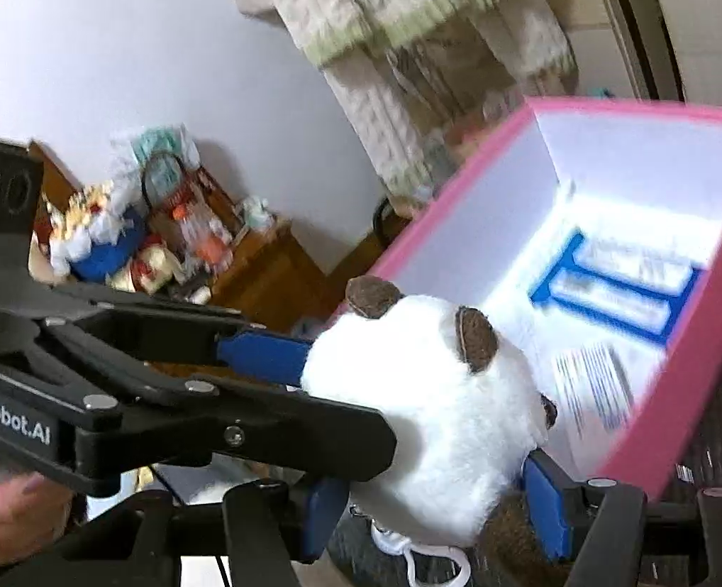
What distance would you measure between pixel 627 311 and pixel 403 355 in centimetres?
26.3

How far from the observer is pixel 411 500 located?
13.0cm

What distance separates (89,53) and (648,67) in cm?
129.9

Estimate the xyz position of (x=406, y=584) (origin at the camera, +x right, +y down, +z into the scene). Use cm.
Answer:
(2.5, 18.4, 29.9)

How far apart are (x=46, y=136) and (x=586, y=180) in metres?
1.308

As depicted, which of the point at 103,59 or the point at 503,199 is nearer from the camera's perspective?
the point at 503,199

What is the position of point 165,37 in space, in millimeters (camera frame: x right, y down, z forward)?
(-551, -704, 1259)

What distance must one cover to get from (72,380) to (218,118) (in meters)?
1.450

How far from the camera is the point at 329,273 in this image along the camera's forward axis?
1752 mm

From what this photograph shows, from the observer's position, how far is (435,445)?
128 millimetres

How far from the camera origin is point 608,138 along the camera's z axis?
379 mm

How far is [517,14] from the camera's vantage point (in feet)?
3.521

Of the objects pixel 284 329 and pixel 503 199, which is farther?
pixel 284 329

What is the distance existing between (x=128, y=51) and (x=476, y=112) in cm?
93.9

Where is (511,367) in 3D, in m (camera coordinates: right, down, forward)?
(0.041, 0.020, 0.139)

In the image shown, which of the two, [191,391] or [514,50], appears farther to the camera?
[514,50]

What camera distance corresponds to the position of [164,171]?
4.155 ft

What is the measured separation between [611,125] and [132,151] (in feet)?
3.885

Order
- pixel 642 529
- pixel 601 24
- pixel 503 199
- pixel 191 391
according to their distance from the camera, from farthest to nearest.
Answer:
pixel 601 24, pixel 503 199, pixel 191 391, pixel 642 529

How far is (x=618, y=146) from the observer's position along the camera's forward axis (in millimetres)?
376

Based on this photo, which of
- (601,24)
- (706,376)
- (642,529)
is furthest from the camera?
(601,24)

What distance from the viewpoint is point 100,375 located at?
4.74 inches

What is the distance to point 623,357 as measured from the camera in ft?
1.070
